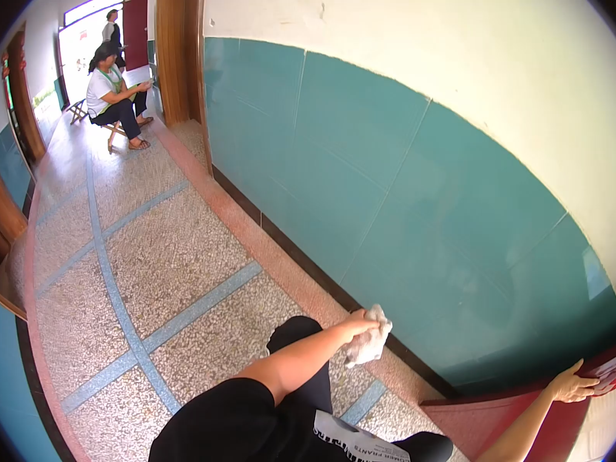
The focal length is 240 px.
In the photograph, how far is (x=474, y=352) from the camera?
0.70m

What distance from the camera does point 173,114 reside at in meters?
1.63

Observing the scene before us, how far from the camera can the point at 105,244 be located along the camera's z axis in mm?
980

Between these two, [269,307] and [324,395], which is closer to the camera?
[324,395]

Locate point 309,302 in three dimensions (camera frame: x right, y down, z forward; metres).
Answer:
(0.007, 0.308, 0.983)

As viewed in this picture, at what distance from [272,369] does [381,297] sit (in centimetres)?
64.5

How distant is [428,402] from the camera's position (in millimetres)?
713

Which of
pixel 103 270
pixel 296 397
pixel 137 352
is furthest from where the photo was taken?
pixel 103 270

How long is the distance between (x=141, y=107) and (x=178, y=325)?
2052 mm

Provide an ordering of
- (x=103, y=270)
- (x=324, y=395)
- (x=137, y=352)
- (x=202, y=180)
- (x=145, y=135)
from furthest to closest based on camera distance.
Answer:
(x=145, y=135), (x=202, y=180), (x=103, y=270), (x=137, y=352), (x=324, y=395)

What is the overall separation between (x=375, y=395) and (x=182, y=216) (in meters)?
1.28

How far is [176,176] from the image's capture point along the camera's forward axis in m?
1.35

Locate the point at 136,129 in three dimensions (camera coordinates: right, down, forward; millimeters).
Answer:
(-1329, -794, 1352)

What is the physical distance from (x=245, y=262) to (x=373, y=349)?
0.73 meters

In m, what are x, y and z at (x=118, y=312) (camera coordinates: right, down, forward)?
(-0.894, 0.371, 0.797)

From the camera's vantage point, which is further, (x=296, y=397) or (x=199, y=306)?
(x=199, y=306)

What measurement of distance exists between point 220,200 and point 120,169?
1.02 metres

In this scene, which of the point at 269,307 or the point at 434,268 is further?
the point at 269,307

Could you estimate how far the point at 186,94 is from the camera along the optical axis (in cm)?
159.8

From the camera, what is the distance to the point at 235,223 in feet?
3.88

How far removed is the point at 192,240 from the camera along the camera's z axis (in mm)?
1093

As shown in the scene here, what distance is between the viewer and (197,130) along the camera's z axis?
1.71 meters

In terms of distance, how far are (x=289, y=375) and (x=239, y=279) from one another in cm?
72.3
